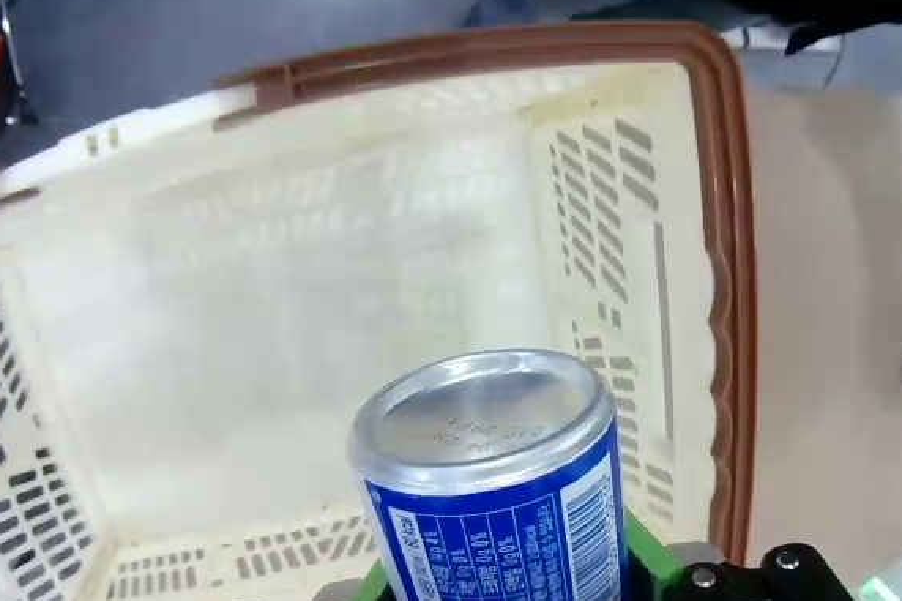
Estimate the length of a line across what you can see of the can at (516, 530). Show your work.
Real size ≈ 4.8 cm
Edges: (378, 542), (623, 522)
Apparent size = √((623 − 378)² + (542 − 522)²) = 246 px
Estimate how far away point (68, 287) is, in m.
0.300
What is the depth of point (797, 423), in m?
0.478
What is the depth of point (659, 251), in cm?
22.0
